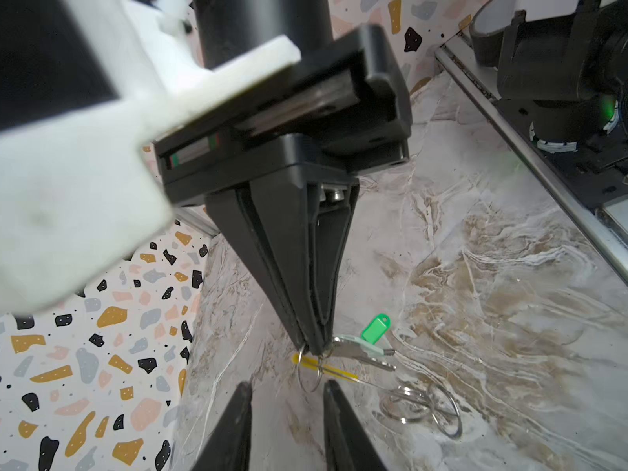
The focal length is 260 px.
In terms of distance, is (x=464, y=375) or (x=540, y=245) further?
(x=540, y=245)

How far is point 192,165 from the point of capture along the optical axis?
0.10m

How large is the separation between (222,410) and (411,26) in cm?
76.6

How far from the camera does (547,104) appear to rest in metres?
0.32

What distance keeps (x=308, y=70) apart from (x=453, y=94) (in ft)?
1.67

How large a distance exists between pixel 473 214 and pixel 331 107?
351mm

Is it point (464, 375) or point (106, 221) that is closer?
point (106, 221)

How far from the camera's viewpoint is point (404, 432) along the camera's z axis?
30.0 cm

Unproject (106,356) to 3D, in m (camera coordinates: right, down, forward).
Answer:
(-0.435, 0.237, 0.495)

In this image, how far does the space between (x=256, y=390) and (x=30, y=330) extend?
1.395 ft

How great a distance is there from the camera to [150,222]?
0.04 metres

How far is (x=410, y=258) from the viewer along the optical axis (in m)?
0.40

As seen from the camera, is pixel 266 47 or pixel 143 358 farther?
pixel 143 358

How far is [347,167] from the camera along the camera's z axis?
0.12 meters

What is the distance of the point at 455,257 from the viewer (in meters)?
0.36

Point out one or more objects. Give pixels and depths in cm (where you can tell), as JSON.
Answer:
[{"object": "keys", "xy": [358, 354]}, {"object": "keyring", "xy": [310, 374]}, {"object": "marble table", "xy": [505, 326], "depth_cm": 29.7}, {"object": "green tag", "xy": [375, 328], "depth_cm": 37.2}]

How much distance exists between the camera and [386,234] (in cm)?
43.9

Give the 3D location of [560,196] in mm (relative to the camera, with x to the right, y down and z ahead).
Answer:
(270, -40, 327)
